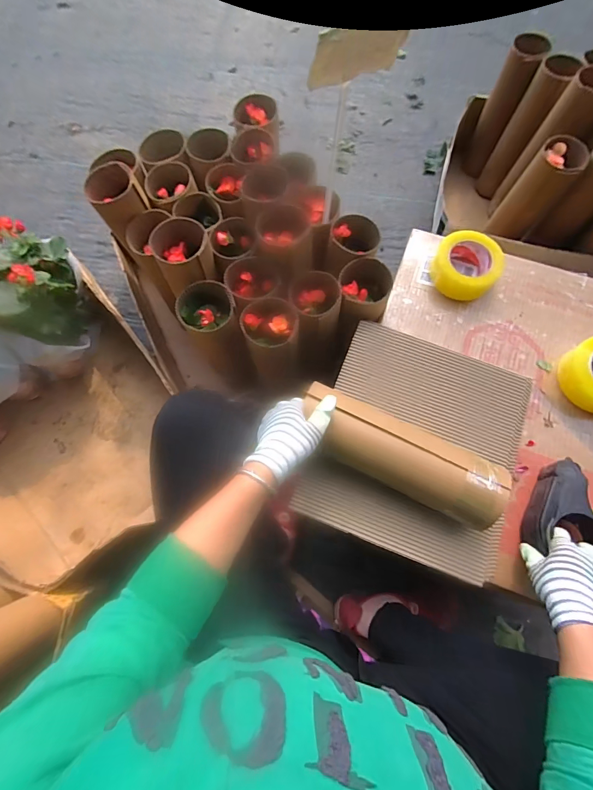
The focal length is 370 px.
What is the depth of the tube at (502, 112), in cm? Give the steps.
Endpoints: (541, 34), (463, 171)
Physical size ≈ 43.3 cm
Size in pixels = √((541 − 463)² + (171 − 34)²) = 158 px
Distance = focal length × physical size / size in pixels = 370 × 43.3 / 158 = 101.4 cm
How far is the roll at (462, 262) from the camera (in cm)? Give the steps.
Endpoints: (429, 266), (503, 266)
Physical size ≈ 14.2 cm
Size in pixels = 503 − 429 = 74 px
Distance = focal length × physical size / size in pixels = 370 × 14.2 / 74 = 71.0 cm
